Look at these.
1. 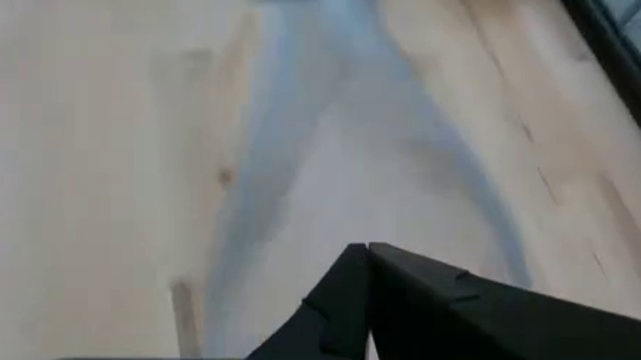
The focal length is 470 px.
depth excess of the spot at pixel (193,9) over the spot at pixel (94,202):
78 mm
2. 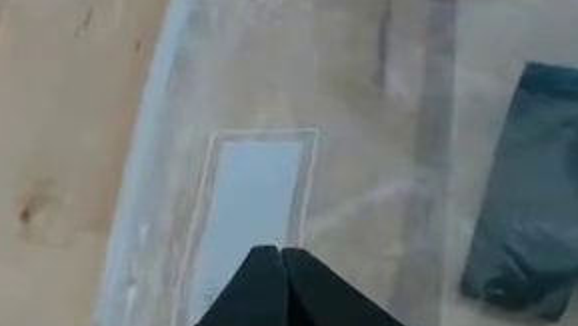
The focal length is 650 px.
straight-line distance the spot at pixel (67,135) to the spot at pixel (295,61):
65 mm
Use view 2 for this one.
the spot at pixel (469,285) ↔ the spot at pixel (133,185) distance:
83 mm
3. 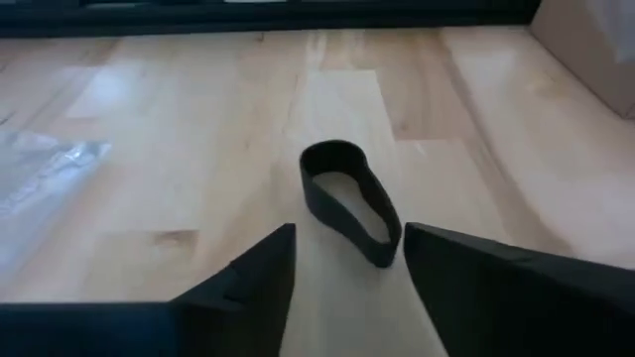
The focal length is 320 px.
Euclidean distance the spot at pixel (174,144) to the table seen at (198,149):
14 mm
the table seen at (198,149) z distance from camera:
158 mm
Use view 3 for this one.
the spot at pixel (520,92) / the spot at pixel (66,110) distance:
260 mm
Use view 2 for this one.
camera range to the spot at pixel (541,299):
143 mm
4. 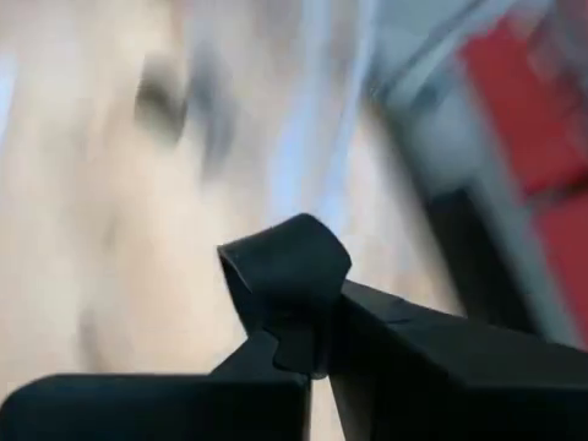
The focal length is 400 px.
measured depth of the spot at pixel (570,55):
1103 mm
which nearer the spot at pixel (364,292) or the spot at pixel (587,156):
The spot at pixel (364,292)
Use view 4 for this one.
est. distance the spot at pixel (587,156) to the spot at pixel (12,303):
1313 mm
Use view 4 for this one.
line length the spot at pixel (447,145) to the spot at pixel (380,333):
1772 mm
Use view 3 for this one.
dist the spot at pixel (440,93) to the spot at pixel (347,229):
112 mm
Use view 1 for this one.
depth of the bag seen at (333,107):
317 mm
